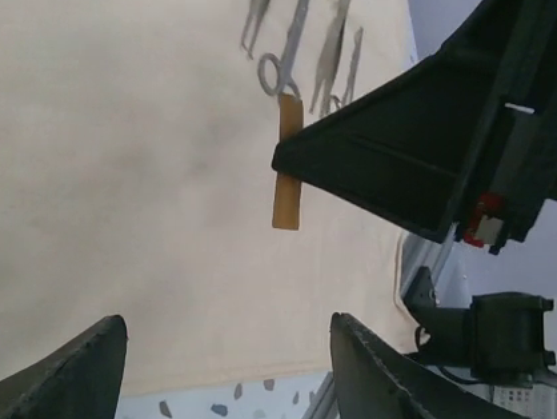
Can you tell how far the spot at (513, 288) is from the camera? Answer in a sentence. The spot at (513, 288) is at a depth of 31.8 inches.
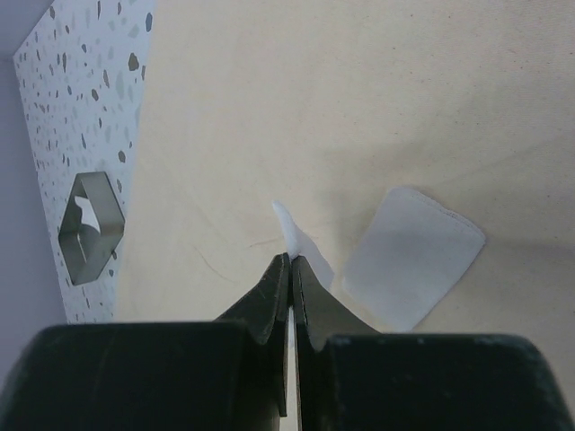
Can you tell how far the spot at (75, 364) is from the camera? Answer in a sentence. The spot at (75, 364) is at a depth of 1.2 inches.
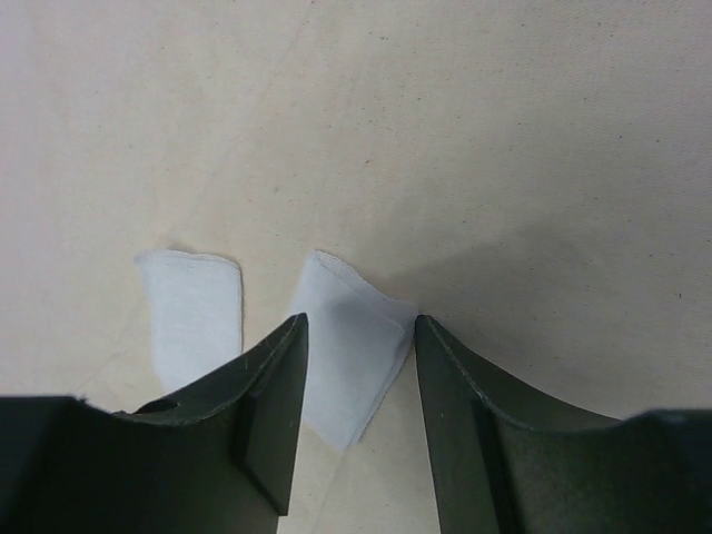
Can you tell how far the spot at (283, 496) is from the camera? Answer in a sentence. The spot at (283, 496) is at a depth of 4.1 inches.
